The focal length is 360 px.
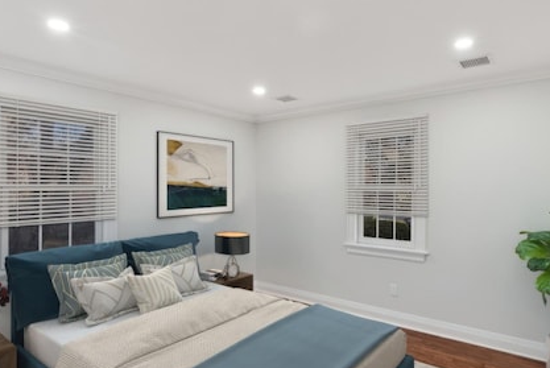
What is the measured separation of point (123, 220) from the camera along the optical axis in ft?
12.6

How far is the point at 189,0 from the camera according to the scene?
6.93 feet

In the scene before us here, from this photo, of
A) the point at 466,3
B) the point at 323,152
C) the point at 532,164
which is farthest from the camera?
the point at 323,152

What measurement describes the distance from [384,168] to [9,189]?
355 centimetres

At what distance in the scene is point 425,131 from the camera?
3.77 metres

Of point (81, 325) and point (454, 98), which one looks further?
point (454, 98)

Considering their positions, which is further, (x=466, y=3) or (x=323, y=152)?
(x=323, y=152)

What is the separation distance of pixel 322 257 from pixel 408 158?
1.65m

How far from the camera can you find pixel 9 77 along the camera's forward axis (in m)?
3.14

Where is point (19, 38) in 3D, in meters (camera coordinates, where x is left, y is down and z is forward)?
(1.78, -1.01, 2.69)

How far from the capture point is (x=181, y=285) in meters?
3.35

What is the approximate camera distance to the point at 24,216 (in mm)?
3182

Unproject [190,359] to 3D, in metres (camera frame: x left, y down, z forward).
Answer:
(0.48, 1.02, 2.13)

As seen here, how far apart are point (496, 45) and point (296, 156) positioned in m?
2.72

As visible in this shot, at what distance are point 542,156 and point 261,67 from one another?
262 cm

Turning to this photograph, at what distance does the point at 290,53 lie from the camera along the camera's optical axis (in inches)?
113

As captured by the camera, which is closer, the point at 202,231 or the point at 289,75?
the point at 289,75

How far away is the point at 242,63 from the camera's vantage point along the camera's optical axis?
3128mm

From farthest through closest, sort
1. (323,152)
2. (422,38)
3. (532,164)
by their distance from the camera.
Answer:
(323,152), (532,164), (422,38)

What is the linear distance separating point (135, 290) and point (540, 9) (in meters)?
3.37

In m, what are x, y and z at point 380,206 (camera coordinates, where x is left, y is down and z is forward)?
(-1.22, 0.26, 4.10)

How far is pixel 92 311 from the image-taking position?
2761mm

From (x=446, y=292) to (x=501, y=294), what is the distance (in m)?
0.51
